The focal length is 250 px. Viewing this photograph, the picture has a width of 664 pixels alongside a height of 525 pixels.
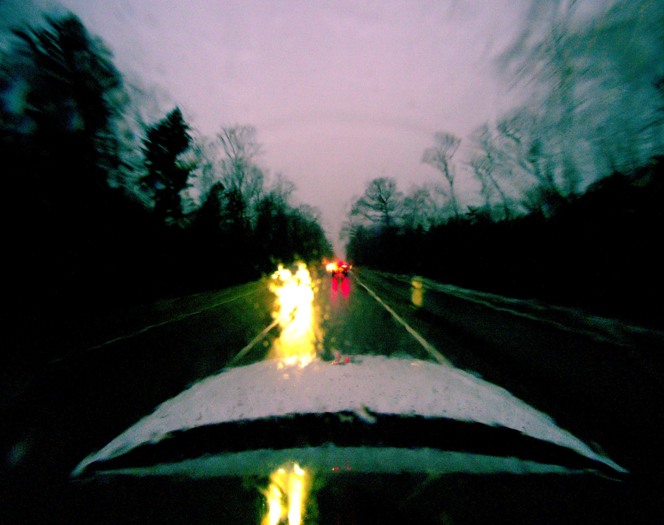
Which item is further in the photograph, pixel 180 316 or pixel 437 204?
pixel 437 204

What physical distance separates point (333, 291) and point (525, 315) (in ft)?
63.9

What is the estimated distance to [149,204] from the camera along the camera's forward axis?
48.1ft

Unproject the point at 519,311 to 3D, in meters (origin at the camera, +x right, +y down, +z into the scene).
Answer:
(5.85, 1.60, 7.96)

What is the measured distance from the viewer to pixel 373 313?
7399 millimetres

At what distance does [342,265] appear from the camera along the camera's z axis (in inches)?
1026

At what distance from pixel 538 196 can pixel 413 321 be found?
17061mm

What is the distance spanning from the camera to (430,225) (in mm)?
25668

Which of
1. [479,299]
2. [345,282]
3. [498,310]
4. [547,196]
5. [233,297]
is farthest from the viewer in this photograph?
[345,282]

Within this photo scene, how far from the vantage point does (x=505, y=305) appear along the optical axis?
9374 mm

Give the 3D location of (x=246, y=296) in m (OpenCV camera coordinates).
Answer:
(-4.88, 1.87, 13.41)

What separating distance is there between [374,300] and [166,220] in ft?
46.8

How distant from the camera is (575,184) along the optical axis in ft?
51.6

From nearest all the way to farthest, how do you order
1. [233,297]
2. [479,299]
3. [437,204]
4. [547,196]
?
[479,299]
[233,297]
[547,196]
[437,204]

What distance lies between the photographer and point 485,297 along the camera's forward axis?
452 inches

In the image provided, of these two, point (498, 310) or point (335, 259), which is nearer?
point (498, 310)

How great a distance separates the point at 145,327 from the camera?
6469 mm

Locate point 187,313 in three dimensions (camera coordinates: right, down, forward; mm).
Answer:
(-5002, 1749, 8322)

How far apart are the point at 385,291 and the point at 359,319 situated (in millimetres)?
6410

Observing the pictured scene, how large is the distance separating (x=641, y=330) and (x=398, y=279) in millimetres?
6016

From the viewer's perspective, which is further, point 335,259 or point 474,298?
point 335,259

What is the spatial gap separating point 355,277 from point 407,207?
30.4 feet

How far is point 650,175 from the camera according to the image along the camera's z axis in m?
7.18
